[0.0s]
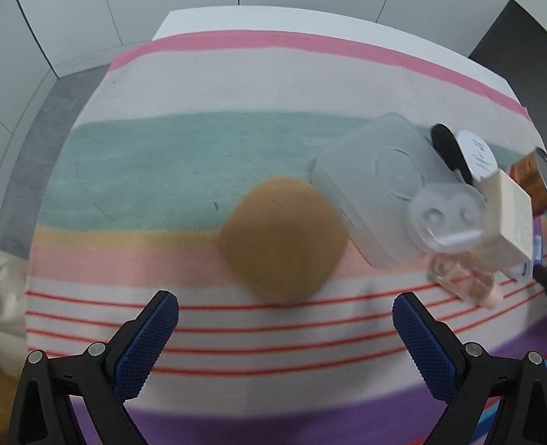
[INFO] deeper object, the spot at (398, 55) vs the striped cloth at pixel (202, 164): the spot at (398, 55)
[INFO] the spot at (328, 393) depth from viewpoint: 120 mm
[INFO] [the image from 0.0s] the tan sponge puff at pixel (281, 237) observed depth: 129 mm
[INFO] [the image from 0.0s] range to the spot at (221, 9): 218 mm
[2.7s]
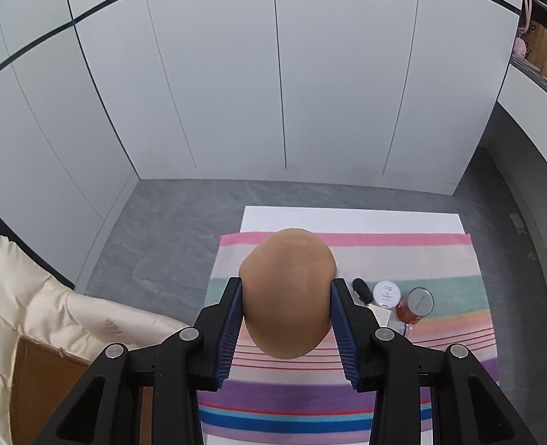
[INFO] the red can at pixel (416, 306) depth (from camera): 372 mm
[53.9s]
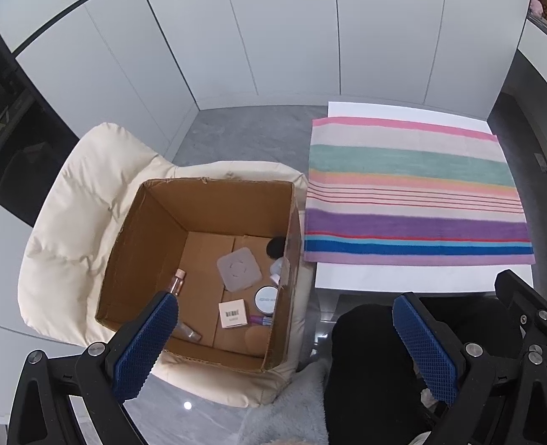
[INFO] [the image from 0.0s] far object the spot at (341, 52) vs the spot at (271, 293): the spot at (341, 52)
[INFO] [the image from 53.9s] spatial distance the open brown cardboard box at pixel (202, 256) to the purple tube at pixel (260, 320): 210 mm
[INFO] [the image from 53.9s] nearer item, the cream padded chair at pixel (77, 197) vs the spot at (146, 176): the cream padded chair at pixel (77, 197)
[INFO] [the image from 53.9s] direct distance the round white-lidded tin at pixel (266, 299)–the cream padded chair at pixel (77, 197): 473 mm
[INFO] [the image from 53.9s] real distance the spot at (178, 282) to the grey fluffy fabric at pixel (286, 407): 361 mm
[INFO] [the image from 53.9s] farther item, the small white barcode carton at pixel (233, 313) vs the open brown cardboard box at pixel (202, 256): the open brown cardboard box
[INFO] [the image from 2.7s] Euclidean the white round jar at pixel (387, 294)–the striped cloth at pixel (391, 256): 95 mm
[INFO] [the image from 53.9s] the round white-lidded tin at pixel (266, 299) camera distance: 468 mm
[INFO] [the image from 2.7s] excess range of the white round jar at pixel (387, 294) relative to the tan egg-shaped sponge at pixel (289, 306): 324 mm
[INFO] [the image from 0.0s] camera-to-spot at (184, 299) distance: 130 mm
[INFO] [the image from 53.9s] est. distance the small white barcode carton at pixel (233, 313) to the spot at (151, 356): 408 mm
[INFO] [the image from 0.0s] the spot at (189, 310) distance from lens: 129 mm
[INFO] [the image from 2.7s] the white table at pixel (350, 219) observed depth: 565 mm
